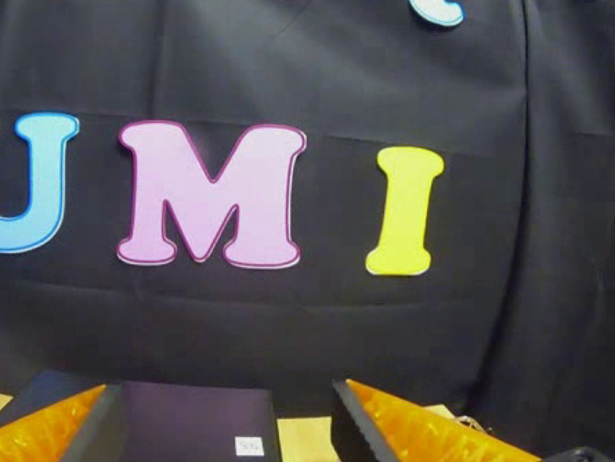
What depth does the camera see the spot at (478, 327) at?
about 1.001 m
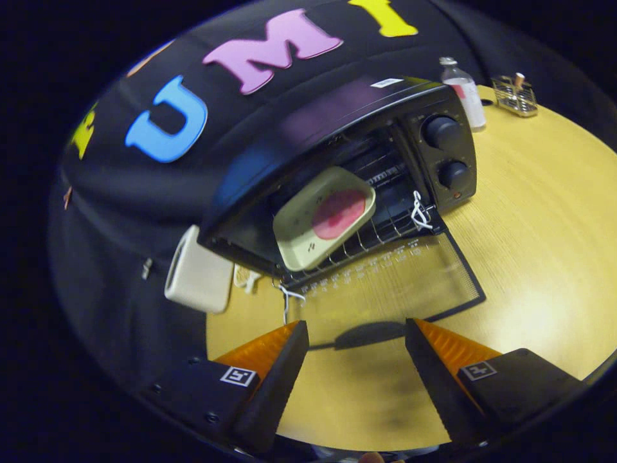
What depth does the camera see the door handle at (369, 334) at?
about 0.229 m
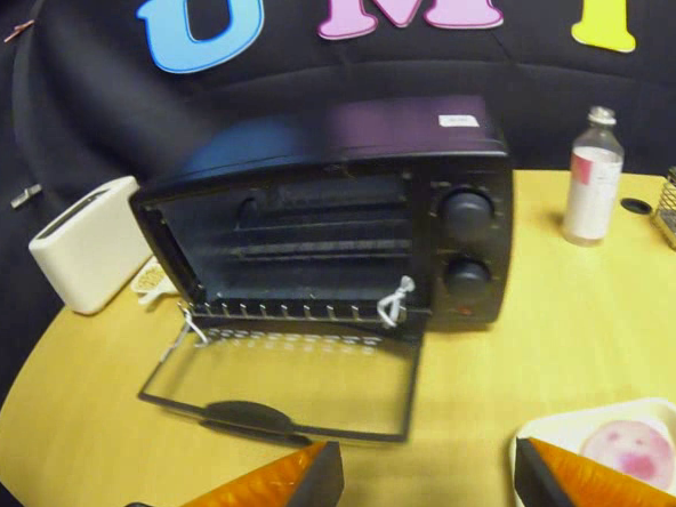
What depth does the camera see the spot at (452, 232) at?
about 0.249 m
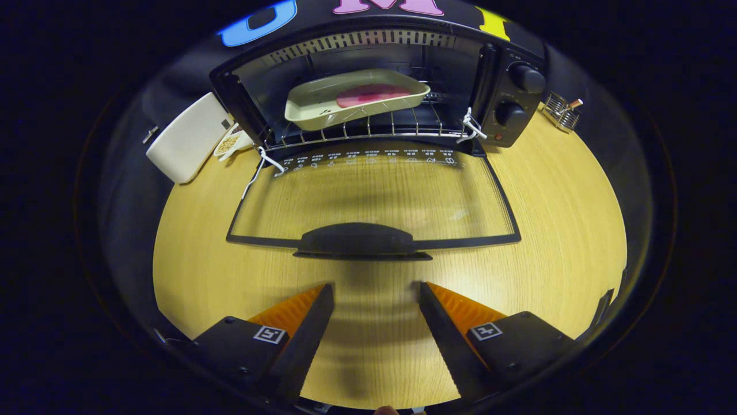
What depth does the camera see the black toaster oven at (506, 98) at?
about 0.114 m
